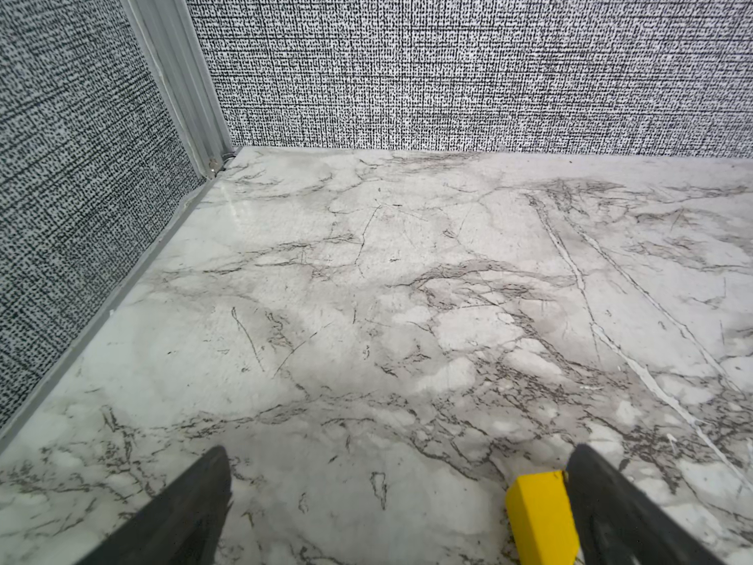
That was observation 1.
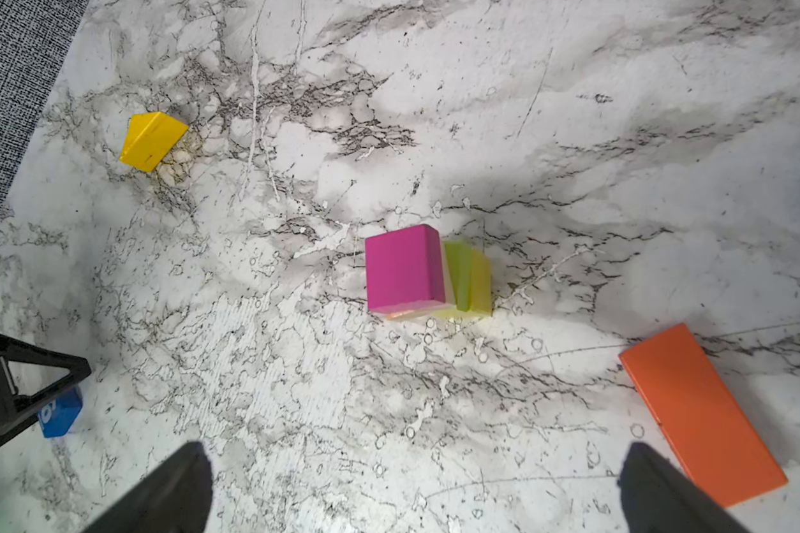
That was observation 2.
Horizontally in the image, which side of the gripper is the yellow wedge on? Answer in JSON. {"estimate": "left"}
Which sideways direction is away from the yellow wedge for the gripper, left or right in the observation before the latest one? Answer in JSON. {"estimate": "left"}
